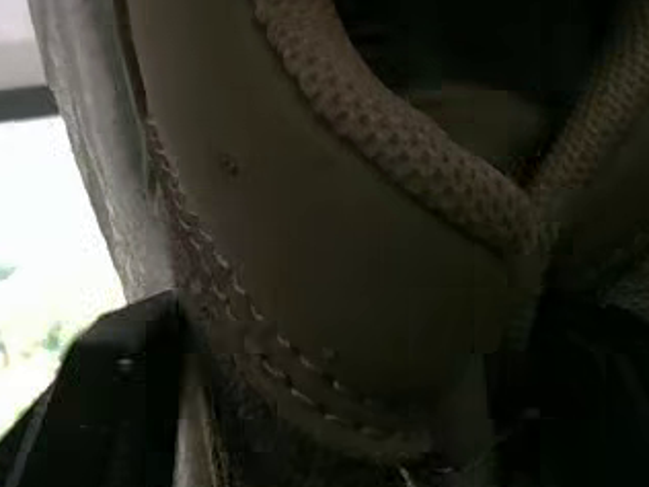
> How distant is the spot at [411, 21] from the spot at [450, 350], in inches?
1.4 inches.
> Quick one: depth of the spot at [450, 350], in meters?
0.075 meters.
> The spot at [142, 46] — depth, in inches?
2.9 inches.
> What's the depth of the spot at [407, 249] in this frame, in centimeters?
6.9 centimeters.
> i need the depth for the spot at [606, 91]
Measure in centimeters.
7.6 centimeters.
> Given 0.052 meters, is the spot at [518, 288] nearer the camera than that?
No.
